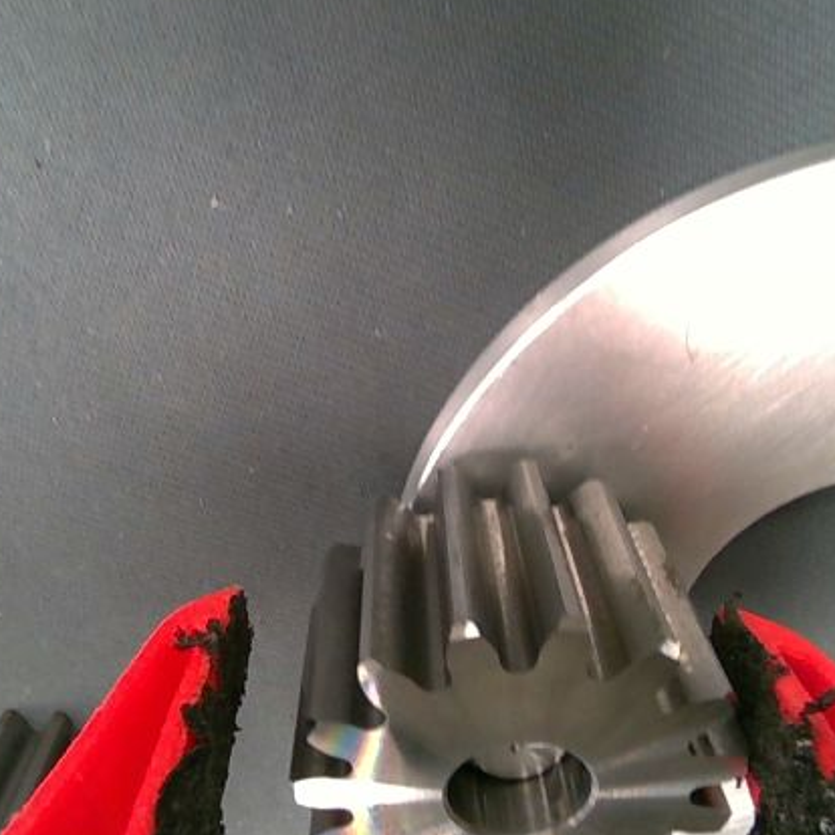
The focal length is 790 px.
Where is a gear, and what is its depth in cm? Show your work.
Location: (517, 721)
Edge pixels: (294, 790), (688, 610)
Size in pixels = sqrt((688 - 294)^2 + (790 - 610)^2) = 433 px
True size ≈ 4.6 cm
Depth = focal length * true size / size in pixels = 790 * 4.6 / 433 = 8.4 cm
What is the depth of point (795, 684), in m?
0.077
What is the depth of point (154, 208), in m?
0.096
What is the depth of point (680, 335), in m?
0.098
